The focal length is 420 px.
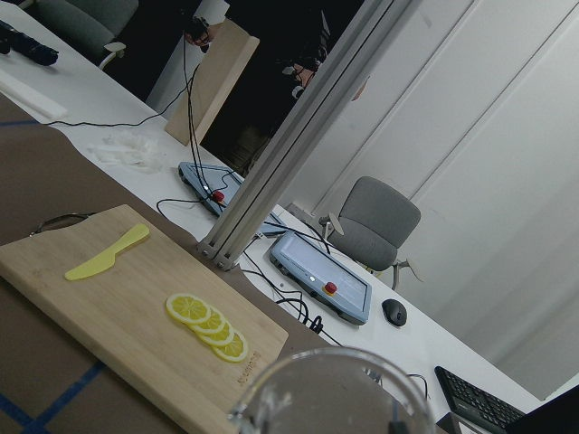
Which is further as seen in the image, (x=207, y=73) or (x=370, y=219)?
(x=370, y=219)

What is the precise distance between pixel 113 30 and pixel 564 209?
2752 millimetres

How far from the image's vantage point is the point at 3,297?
430mm

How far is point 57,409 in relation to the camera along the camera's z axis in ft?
1.228

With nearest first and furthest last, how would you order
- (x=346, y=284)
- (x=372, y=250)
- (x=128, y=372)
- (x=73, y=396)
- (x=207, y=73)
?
(x=73, y=396)
(x=128, y=372)
(x=346, y=284)
(x=207, y=73)
(x=372, y=250)

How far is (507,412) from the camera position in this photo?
111.4cm

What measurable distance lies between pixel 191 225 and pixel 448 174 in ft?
6.149

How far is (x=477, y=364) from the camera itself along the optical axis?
1307 mm

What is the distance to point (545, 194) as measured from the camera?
7.712 feet

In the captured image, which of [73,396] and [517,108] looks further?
[517,108]

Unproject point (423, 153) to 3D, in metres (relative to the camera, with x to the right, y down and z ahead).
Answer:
(0.772, -0.362, 2.426)

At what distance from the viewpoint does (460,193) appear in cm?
244.5

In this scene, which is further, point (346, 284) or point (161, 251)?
point (346, 284)

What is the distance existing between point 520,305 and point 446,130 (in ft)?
3.797

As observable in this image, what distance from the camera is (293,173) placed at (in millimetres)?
623

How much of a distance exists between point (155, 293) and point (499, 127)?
7.488ft

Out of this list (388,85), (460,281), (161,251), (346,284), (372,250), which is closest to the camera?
(161,251)

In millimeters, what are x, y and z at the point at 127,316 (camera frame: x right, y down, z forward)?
(-188, 117, 482)

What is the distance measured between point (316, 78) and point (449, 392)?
84.6 cm

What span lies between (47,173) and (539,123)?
2400mm

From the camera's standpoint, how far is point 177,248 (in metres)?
0.646

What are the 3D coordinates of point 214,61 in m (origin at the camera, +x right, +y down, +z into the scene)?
(-0.226, -0.462, 1.250)

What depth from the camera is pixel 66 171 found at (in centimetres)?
66.9
